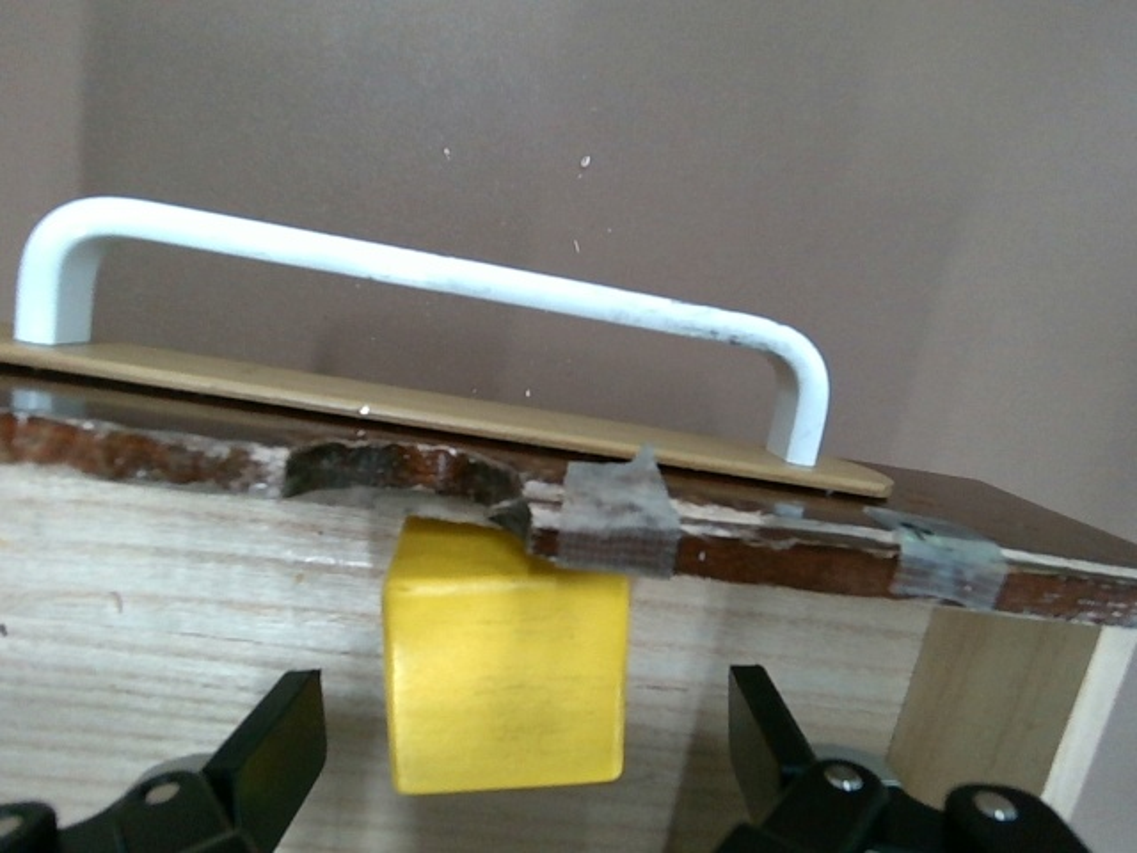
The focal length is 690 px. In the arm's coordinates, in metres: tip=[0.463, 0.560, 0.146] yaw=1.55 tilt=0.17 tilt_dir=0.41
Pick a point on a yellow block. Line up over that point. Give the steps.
Yellow block: pixel (505, 653)
Spot straight below the gripper: (527, 679)
Error right in the picture ≈ -0.004 m
Error up in the picture ≈ 0.027 m
Picture right, in the arm's axes = (cos(yaw), sin(yaw)) = (cos(1.55), sin(1.55)) = (0.021, 1.000)
Picture up, in the arm's axes = (-sin(yaw), cos(yaw)) = (-1.000, 0.021)
Move = error right · picture right + error up · picture up = -0.004 · (0.021, 1.000) + 0.027 · (-1.000, 0.021) = (-0.027, -0.003) m
Goal = tip + move = (0.463, 0.560) + (-0.027, -0.003) = (0.436, 0.557) m
Length of the move = √((-0.027)² + (-0.003)²) = 0.027 m
Lined up to begin with (within 0.02 m)? 0.027 ≥ 0.02, so no
